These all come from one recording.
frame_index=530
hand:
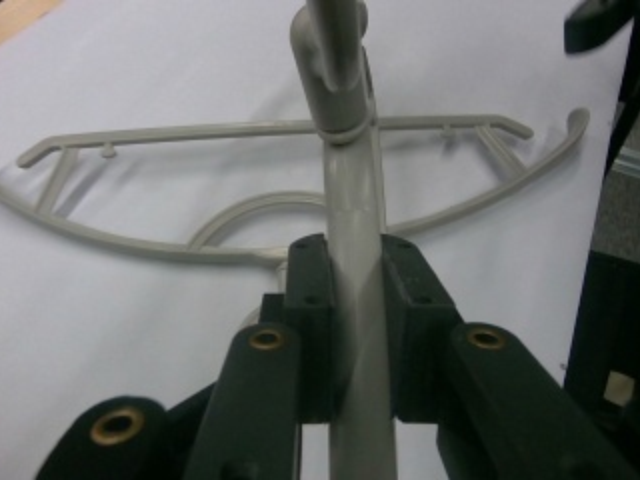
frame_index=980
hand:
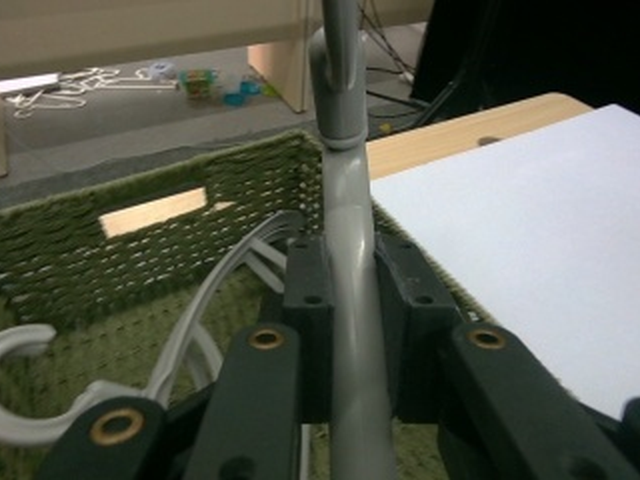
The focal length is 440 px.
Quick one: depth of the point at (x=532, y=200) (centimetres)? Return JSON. {"result_cm": 50.6}
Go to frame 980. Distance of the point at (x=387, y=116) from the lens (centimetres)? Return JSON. {"result_cm": 182.8}
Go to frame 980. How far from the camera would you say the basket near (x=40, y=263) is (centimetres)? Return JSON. {"result_cm": 30.3}
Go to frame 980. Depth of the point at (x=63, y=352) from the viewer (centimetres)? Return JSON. {"result_cm": 32.6}
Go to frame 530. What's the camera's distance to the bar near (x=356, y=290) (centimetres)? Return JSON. {"result_cm": 9.6}
